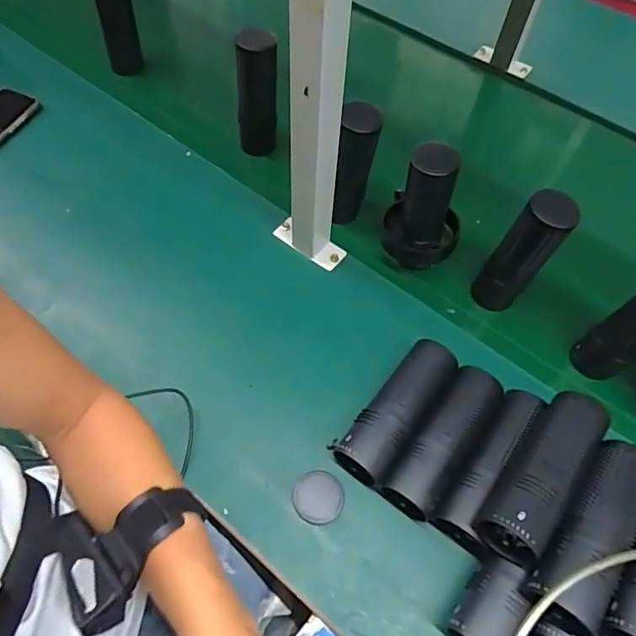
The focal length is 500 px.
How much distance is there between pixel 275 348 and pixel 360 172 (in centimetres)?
25.0

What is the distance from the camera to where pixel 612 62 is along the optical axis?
112.4 centimetres

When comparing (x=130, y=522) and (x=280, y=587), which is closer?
(x=130, y=522)

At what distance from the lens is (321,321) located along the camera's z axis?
0.654 metres

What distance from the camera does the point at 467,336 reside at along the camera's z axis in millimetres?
618

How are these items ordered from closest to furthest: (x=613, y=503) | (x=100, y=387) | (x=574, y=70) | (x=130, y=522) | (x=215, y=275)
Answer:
(x=130, y=522)
(x=100, y=387)
(x=613, y=503)
(x=215, y=275)
(x=574, y=70)

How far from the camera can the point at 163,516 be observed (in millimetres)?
334

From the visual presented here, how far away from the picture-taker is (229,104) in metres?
1.411

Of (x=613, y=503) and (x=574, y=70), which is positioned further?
(x=574, y=70)

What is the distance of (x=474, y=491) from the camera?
471 millimetres

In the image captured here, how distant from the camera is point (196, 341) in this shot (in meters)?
0.660

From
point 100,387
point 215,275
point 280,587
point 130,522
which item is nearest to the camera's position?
point 130,522

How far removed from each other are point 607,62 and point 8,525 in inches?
53.85

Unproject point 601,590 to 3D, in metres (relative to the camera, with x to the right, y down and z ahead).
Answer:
(0.225, 0.217, 0.399)

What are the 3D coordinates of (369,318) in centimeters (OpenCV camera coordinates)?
(6.6, 0.0, 64.1)

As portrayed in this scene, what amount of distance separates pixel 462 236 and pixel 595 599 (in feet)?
1.599

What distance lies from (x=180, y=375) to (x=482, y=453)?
0.373 meters

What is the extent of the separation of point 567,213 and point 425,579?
1.290ft

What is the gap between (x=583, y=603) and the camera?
1.281ft

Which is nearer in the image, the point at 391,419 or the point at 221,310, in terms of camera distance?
the point at 391,419

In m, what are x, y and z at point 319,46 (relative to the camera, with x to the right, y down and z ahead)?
(0.001, -0.226, 0.414)

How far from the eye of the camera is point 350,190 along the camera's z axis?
665 mm

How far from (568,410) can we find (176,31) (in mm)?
1445
